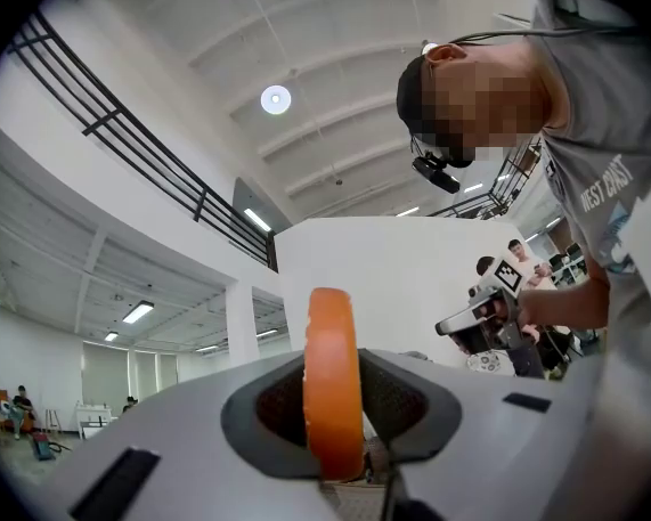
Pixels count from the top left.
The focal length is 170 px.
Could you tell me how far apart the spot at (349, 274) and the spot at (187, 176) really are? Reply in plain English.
About 2.62 meters.
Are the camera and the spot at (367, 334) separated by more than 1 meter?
Yes.
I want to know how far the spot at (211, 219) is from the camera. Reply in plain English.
Somewhere near 2.09 meters.
